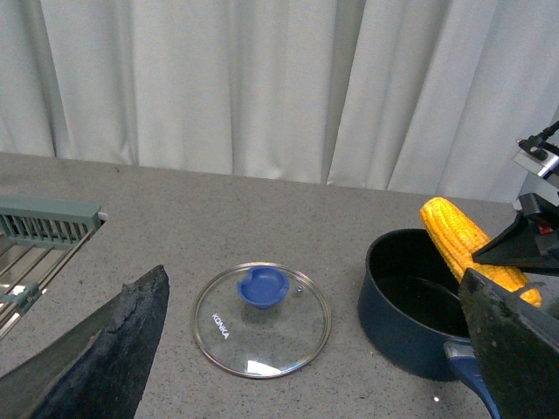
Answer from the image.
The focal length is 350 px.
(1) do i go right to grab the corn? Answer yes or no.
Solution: Yes.
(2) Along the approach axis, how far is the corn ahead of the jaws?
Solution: About 21 cm.
